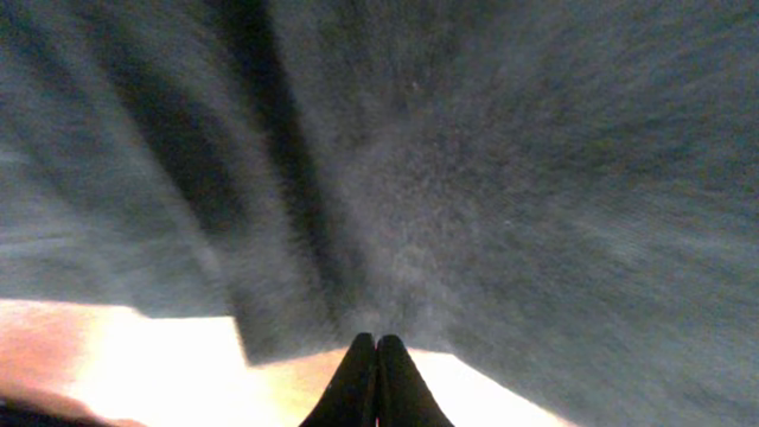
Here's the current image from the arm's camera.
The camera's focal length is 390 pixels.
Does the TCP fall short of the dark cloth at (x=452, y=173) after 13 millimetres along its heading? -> yep
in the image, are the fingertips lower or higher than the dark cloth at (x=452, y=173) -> lower
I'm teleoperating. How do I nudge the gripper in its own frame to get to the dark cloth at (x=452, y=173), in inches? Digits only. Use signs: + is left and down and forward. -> (-0.8, -1.5, 1.1)
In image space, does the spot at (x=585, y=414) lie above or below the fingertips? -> below
